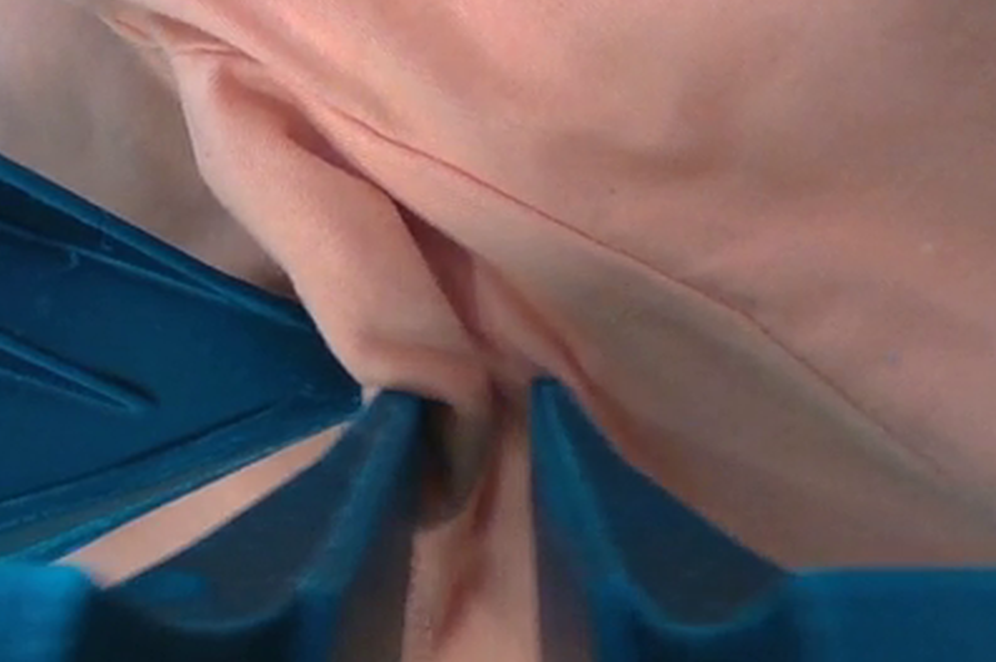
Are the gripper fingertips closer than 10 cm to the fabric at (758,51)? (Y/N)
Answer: Y
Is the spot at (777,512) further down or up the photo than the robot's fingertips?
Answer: down
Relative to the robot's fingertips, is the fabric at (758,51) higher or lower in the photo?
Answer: higher
